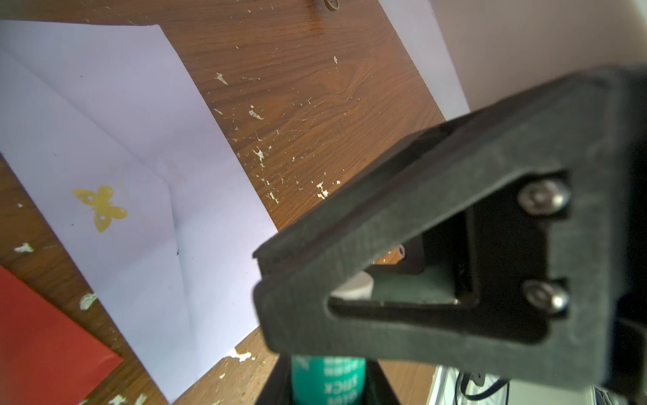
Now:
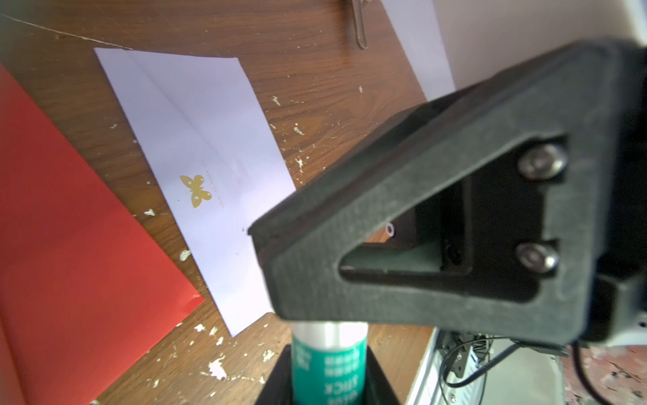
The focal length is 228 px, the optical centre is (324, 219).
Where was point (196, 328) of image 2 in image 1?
[112, 402]
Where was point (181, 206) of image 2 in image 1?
[77, 233]
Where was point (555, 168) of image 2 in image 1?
moved
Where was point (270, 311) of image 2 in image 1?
[230, 354]
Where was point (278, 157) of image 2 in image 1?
[228, 150]
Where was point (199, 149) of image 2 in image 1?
[105, 151]
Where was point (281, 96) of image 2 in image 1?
[228, 72]
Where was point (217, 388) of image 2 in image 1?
out of view
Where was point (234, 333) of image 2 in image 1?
[171, 398]
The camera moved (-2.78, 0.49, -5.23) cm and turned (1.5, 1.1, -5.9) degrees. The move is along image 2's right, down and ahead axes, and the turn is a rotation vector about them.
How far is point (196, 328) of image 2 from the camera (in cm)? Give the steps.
In image 1: (112, 402)
Lens distortion: small, but non-square pixels can throw off triangulation
Estimated depth ≈ 16.5 cm
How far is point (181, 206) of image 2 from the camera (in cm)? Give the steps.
In image 1: (77, 233)
Lens distortion: small
Without the rotation = (77, 233) rotated by (-1.5, -1.1, 5.9) degrees = (67, 213)
Shift in x = 67 - 181 = -114 px
Pixels from centre = 67 - 324 = -257 px
Depth = (focal length · move right - pixels from centre · move ahead) / shift = (228 · (-2.78) - (-257) · (-5.23)) / (-114) = (-633.84 - 1344.11) / (-114) = -1977.95 / (-114) = 17.4 cm
